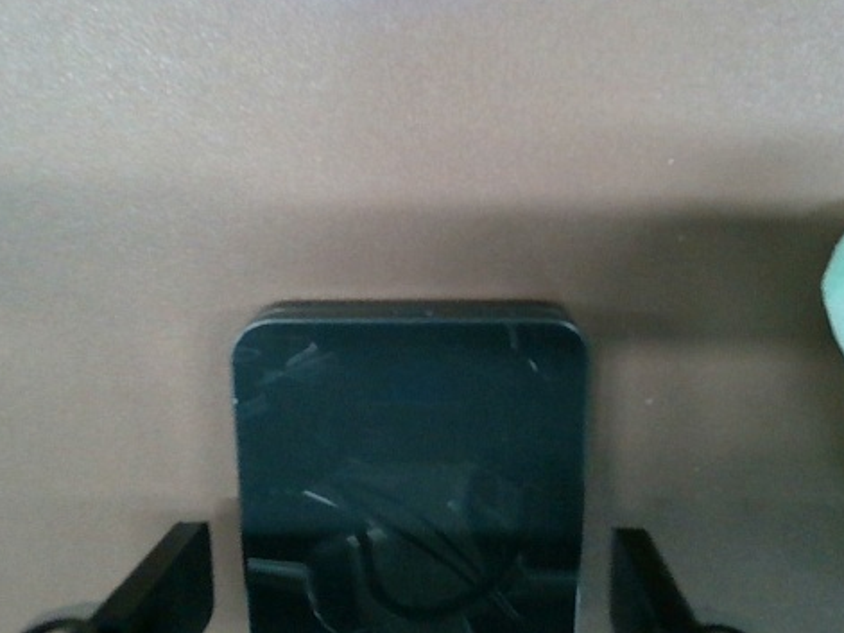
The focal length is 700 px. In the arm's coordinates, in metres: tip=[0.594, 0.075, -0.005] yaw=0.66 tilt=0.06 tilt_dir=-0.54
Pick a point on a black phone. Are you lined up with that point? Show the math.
Black phone: at (407, 488)
Going straight down, the gripper lands at: (417, 545)
Error right in the image ≈ -0.001 m
Error up in the image ≈ 0.025 m
Image right, in the arm's axes = (cos(yaw), sin(yaw)) = (cos(0.66), sin(0.66)) = (0.790, 0.613)
Image up, in the arm's axes = (-sin(yaw), cos(yaw)) = (-0.613, 0.790)
Move = error right × image right + error up × image up = -0.001 × (0.790, 0.613) + 0.025 × (-0.613, 0.790) = (-0.016, 0.019) m
Goal = tip + move = (0.594, 0.075) + (-0.016, 0.019) = (0.578, 0.094) m
Distance to move = √((-0.016)² + 0.019²) = 0.025 m
Lined up (within 0.02 m)? 0.025 ≥ 0.02, so no
